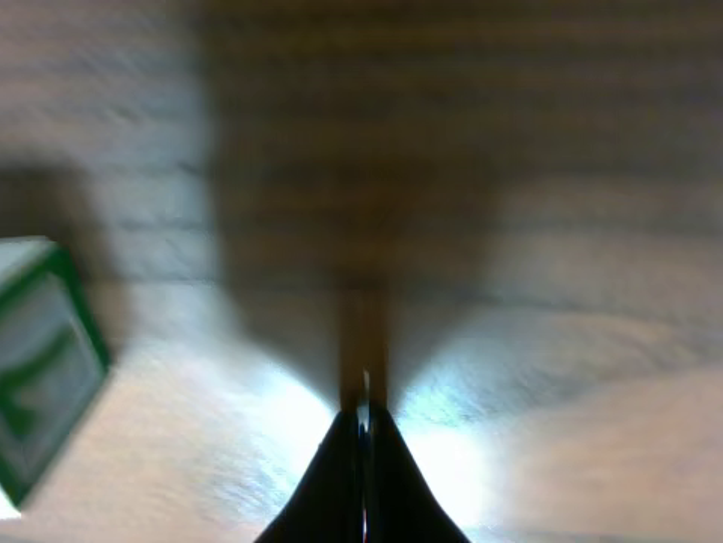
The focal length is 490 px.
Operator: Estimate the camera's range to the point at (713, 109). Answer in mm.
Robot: 65 mm
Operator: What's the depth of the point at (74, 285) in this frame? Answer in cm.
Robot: 8.0 cm
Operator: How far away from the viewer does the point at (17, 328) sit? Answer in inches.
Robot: 2.7 in
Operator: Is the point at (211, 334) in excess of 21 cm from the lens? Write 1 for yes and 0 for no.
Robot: 0
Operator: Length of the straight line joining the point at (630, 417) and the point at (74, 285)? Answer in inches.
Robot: 4.1 in
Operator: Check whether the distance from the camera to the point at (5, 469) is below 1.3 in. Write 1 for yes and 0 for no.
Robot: 0
